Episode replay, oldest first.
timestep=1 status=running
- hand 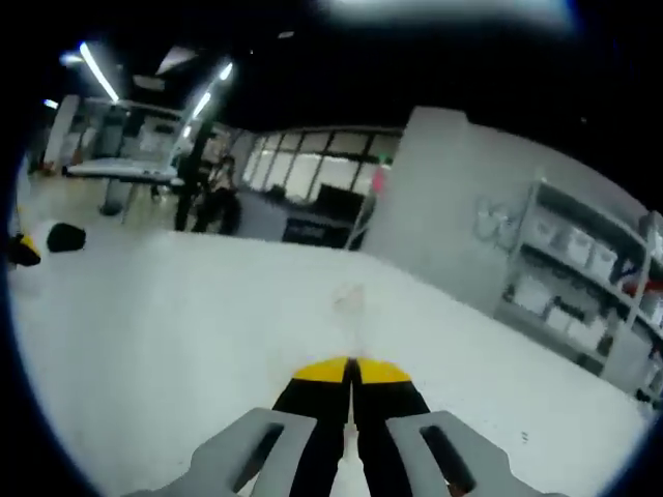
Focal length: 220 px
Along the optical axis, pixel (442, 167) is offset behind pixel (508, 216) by 0.41 m.
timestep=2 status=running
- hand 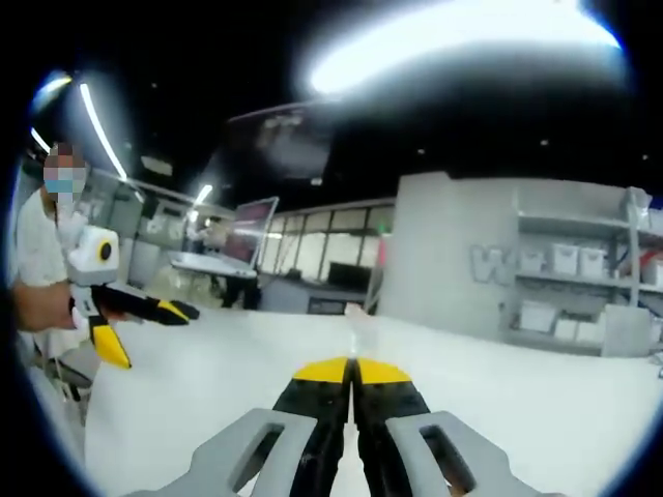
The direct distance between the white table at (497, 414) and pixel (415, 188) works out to 3.25 m.
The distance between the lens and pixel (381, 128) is 2.43 m.
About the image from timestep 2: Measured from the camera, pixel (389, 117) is 2.19 m away.
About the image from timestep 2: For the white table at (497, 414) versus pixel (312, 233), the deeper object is pixel (312, 233).
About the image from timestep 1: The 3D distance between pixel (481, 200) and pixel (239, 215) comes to 2.86 m.
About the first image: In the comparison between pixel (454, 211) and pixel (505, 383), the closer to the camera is pixel (505, 383).
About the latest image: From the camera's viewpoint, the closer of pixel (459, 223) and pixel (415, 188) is pixel (459, 223).
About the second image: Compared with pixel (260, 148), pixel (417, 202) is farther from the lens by 2.36 m.
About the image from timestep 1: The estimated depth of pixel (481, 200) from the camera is 2.14 m.
